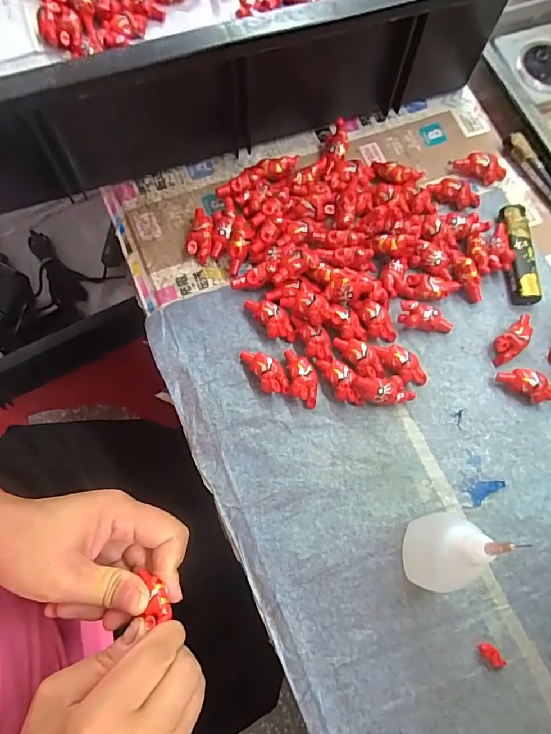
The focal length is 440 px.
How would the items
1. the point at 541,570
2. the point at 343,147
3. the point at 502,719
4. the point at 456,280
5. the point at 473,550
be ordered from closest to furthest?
1. the point at 473,550
2. the point at 502,719
3. the point at 541,570
4. the point at 456,280
5. the point at 343,147

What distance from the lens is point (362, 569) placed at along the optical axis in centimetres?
26.2

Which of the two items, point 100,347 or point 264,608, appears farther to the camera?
point 100,347

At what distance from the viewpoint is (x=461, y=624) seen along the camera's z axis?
250 millimetres

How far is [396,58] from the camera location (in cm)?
38.7

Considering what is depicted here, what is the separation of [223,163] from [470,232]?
0.658ft

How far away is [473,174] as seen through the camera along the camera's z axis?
39.3 centimetres

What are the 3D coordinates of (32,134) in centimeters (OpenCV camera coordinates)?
(-14.9, -13.3, 31.6)

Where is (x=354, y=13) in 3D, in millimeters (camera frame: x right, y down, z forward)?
(50, -207, 331)

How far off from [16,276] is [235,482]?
461mm

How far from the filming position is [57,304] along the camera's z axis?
2.077ft

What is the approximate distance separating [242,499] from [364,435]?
0.313 ft

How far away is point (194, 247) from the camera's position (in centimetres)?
35.8

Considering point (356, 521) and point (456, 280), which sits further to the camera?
point (456, 280)

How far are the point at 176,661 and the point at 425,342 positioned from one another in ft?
0.88

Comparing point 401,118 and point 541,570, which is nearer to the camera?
point 541,570

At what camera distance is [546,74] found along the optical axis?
1.393 feet

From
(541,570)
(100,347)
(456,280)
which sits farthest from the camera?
(100,347)

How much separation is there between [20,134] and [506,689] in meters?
0.45

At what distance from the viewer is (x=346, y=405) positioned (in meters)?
0.31

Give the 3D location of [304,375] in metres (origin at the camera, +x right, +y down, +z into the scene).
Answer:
(0.020, 0.013, 0.307)

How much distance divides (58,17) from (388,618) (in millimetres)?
526

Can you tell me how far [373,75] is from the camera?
40.7 centimetres
